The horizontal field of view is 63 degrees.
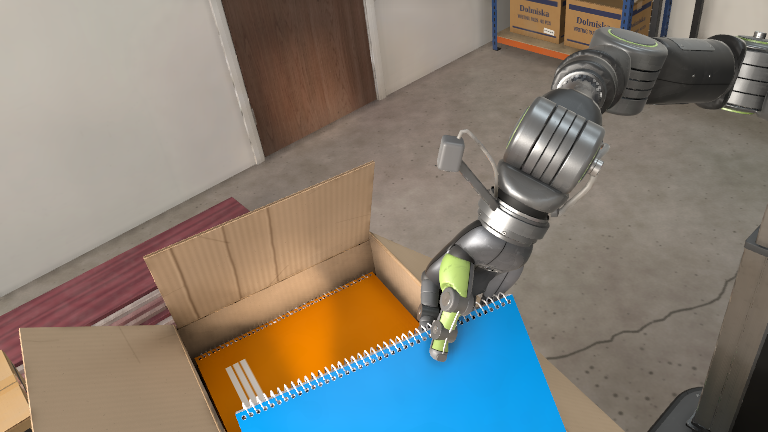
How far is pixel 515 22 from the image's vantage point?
385.0 cm

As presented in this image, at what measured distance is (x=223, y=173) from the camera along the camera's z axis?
3103 millimetres

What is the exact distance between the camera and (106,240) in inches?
111.18

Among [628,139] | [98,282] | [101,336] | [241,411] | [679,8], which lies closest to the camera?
[241,411]

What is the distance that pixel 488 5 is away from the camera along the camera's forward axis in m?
3.937

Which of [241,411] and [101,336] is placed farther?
[101,336]

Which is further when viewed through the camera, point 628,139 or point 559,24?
point 559,24

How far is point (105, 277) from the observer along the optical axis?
242.5 cm

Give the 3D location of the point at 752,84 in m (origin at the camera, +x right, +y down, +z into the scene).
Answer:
(0.501, -0.179, 0.848)

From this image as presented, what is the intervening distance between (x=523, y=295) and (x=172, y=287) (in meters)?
1.712

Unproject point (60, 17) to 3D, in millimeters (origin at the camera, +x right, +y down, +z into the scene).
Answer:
(-1217, -747, 2346)

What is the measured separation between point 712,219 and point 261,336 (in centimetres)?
217.4

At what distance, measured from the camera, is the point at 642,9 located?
336.8cm

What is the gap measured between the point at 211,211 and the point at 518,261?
230.2 centimetres

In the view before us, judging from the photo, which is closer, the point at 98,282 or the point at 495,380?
the point at 495,380

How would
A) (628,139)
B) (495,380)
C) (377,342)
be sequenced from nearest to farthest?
(495,380)
(377,342)
(628,139)

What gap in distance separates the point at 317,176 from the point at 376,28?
0.932 m

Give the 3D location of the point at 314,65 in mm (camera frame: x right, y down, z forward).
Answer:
(-359, -777, 3220)

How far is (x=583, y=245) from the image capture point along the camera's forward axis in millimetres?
2424

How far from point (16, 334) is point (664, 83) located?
228.4 centimetres

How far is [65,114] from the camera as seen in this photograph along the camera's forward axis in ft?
8.181

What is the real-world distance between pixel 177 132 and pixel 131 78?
12.88 inches

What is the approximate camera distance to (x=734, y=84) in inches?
33.71
